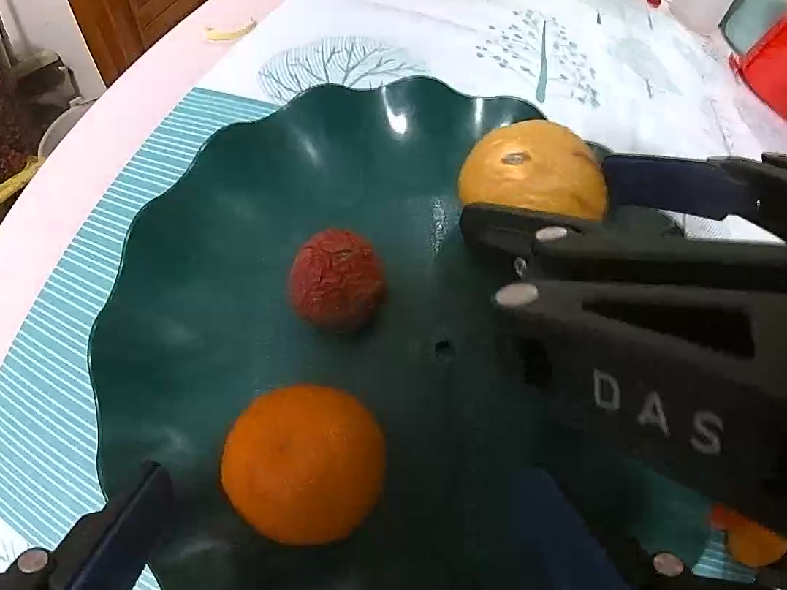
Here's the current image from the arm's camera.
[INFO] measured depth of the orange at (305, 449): 10.8 centimeters
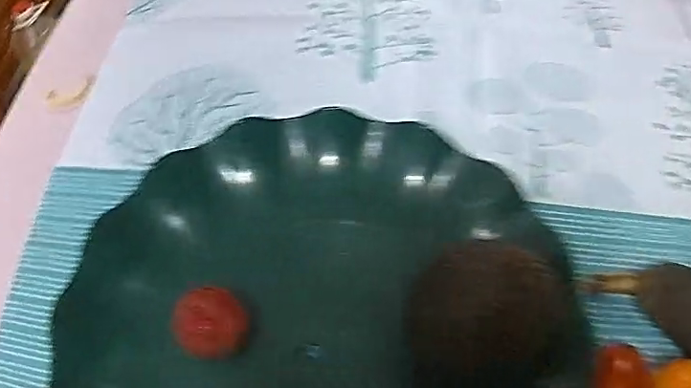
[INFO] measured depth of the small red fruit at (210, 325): 24.1 centimeters
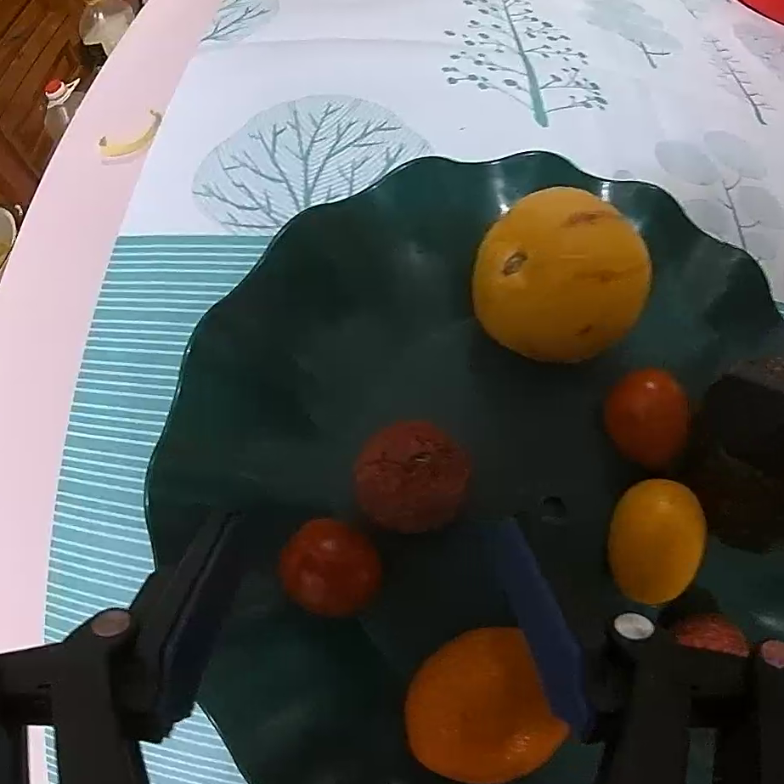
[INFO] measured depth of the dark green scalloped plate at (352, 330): 16.4 centimeters
